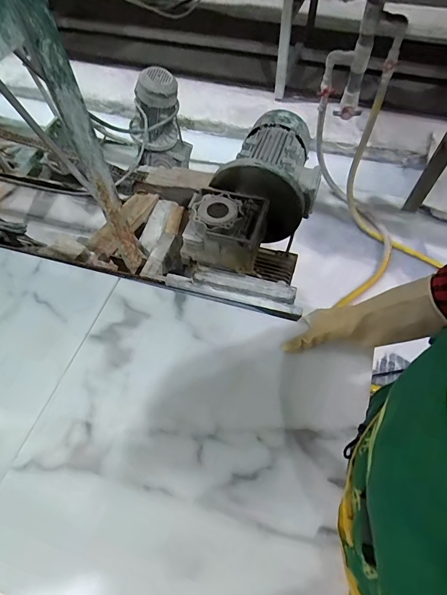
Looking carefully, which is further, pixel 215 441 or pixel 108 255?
pixel 108 255

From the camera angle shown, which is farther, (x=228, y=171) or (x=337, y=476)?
(x=228, y=171)

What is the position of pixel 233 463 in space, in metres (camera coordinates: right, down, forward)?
(0.014, 0.225, 0.485)

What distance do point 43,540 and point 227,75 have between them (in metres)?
2.82

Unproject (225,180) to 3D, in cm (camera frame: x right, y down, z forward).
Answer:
(0.4, -22.2, 67.6)

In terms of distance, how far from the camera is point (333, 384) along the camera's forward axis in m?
0.53

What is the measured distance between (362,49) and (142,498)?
1529mm

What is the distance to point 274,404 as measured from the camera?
1.701 feet

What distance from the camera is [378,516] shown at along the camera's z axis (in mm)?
272

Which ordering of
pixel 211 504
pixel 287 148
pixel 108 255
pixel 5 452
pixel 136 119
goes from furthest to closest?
pixel 136 119, pixel 108 255, pixel 287 148, pixel 5 452, pixel 211 504

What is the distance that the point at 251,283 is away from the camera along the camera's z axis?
687mm

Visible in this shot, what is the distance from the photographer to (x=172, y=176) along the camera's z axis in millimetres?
1125

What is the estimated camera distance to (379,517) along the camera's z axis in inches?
10.72

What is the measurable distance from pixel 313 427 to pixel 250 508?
0.14 meters

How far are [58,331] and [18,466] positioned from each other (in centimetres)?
20.6

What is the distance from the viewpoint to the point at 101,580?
413 mm

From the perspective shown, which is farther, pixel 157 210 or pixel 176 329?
pixel 157 210

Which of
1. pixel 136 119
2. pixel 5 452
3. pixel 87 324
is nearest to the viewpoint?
pixel 5 452

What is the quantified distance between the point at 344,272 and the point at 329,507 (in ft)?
4.46

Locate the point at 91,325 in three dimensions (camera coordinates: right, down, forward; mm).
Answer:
(-223, 47, 605)

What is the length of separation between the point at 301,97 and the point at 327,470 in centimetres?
217.1

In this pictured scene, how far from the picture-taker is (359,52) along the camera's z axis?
1288mm

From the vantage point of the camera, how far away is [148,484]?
1.551 ft
